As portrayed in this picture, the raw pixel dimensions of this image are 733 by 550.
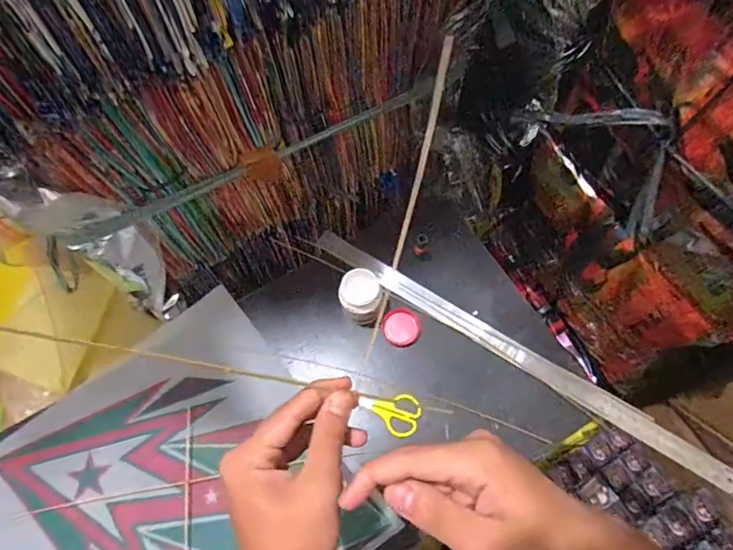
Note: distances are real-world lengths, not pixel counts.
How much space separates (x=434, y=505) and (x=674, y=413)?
968 millimetres

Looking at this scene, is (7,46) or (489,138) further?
(489,138)

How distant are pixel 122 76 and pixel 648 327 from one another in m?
0.790

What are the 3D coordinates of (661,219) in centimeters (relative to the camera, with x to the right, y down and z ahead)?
(37.2, -7.0, 59.9)

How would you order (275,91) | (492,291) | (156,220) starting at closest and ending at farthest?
(275,91), (156,220), (492,291)

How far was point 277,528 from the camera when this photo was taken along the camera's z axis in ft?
0.922

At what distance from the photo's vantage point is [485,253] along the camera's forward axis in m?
0.706

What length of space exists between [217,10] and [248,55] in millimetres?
64

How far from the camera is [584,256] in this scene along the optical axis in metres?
0.803

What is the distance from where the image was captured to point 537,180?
2.715 ft

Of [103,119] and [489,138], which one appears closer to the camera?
[103,119]

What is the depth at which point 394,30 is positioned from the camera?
56.9 centimetres

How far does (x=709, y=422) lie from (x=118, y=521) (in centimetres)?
100.0

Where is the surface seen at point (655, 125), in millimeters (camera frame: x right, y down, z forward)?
(320, -166, 527)

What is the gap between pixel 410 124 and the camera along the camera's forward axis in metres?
0.742

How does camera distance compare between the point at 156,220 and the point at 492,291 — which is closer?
the point at 156,220

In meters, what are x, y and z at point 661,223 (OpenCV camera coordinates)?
(0.374, -0.065, 0.604)

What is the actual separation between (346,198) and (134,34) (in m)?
0.443

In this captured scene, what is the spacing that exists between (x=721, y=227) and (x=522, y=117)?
0.441 m

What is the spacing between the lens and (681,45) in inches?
18.12

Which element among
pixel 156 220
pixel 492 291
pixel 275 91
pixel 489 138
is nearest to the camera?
pixel 275 91

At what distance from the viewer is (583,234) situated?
78.6 cm

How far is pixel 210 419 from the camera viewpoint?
2.139 ft
